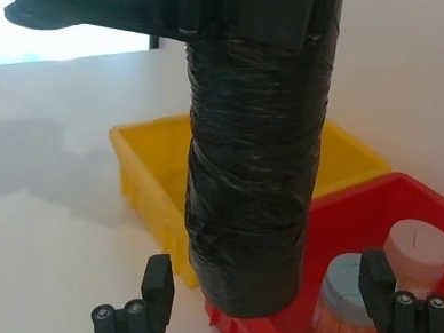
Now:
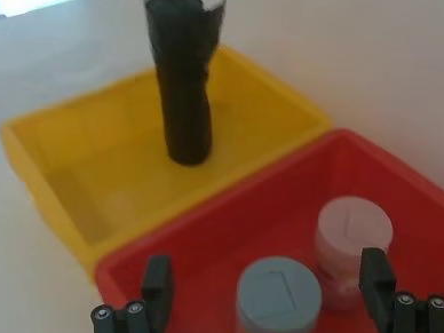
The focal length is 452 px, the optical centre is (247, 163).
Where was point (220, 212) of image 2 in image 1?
hidden
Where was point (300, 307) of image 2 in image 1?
hidden
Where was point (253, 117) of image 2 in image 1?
hidden
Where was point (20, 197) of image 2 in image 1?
[115, 192]
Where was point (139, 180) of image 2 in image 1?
hidden
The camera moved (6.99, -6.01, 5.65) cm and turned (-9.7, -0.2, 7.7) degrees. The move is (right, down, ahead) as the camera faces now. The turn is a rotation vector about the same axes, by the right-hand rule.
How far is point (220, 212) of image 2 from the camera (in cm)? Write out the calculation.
Match in image 1: hidden, so can't triangulate
Depth by eye: about 33.8 cm
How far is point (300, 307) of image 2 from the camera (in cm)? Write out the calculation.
Match in image 1: hidden, so can't triangulate
Depth by eye: about 25.7 cm
